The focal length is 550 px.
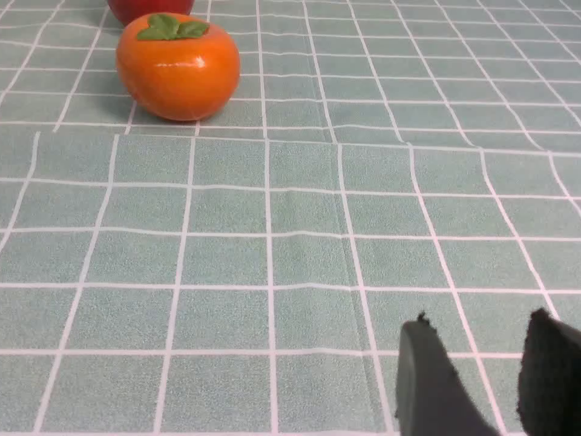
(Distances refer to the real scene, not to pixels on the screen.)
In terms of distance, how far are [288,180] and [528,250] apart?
0.146m

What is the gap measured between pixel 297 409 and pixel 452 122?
0.273 metres

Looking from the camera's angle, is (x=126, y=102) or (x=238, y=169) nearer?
(x=238, y=169)

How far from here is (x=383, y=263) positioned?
1.004 feet

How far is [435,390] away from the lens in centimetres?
8.8

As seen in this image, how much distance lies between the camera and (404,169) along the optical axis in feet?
1.210

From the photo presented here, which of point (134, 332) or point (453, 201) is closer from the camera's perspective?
point (134, 332)

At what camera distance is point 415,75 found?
0.482 metres

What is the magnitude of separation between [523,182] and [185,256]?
22.6cm

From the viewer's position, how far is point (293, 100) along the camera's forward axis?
43.8 centimetres

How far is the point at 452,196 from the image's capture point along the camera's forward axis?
0.354m

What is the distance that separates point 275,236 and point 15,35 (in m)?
0.340

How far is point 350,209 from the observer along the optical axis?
33.6 centimetres

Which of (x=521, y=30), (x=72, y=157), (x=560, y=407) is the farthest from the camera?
(x=521, y=30)

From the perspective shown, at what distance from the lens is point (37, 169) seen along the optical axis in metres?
0.334

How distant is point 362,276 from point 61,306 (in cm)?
15.5

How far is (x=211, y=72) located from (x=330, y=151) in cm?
9.6

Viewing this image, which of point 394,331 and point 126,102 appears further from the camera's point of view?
point 126,102

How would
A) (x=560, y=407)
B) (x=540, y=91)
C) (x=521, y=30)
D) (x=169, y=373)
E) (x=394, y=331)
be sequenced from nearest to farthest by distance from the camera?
1. (x=560, y=407)
2. (x=169, y=373)
3. (x=394, y=331)
4. (x=540, y=91)
5. (x=521, y=30)

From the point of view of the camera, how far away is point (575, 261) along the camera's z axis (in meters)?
0.319

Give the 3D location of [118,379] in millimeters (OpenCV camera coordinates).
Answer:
(-76, 72, 239)

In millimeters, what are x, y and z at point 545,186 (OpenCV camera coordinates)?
(166, -21, 369)

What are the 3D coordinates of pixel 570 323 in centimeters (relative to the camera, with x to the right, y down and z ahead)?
(14.1, 5.3, 28.5)
